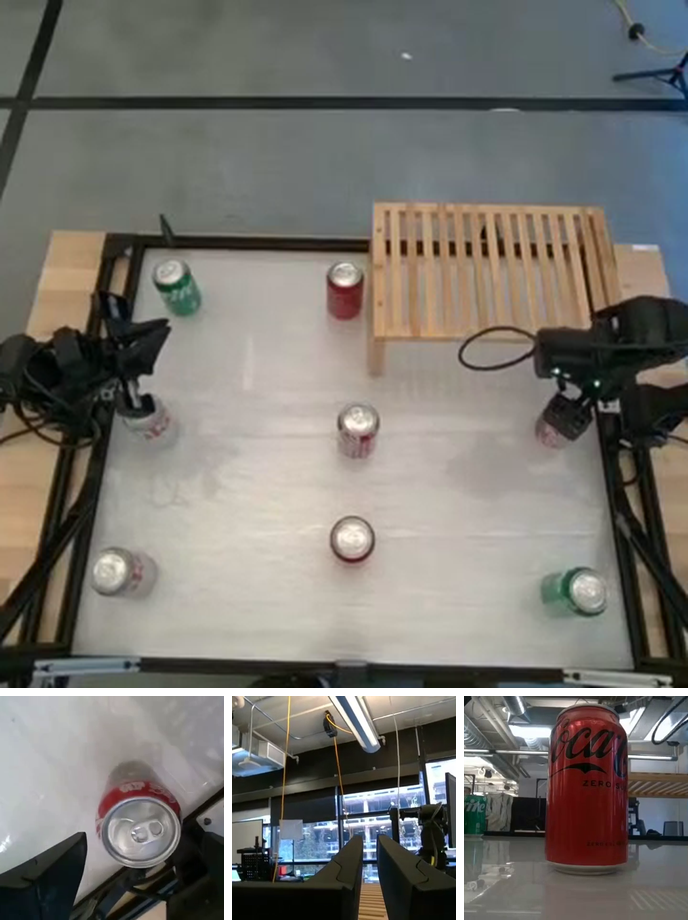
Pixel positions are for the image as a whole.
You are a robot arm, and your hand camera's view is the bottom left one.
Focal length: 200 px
Question: my fingertips and the upright red aluminium can @ (x=141, y=829), less than 3 inches apart?
Answer: yes

